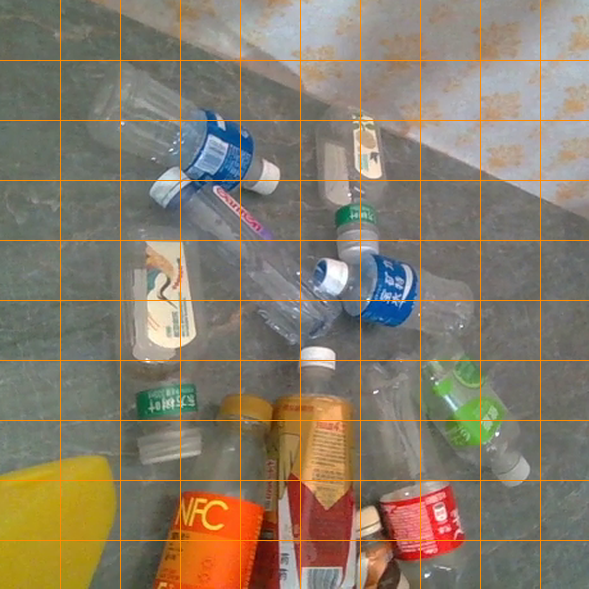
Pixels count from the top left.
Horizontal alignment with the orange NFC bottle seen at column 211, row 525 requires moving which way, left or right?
Left
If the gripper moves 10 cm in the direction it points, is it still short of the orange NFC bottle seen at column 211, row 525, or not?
Yes
